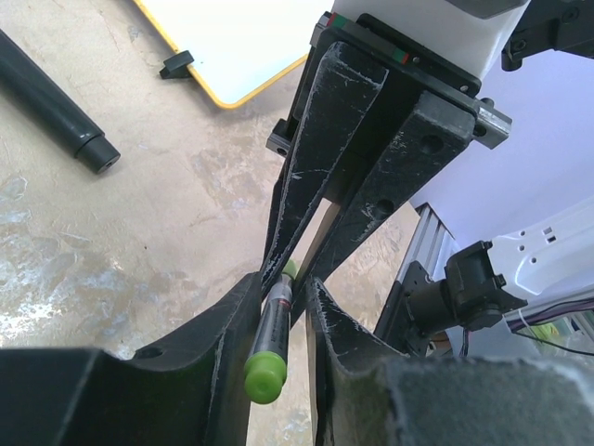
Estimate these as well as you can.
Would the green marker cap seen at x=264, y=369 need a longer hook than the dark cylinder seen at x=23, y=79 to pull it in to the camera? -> no
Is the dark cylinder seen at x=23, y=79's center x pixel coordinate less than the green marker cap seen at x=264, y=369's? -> yes
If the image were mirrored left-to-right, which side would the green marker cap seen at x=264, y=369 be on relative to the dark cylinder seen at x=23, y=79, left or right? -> left
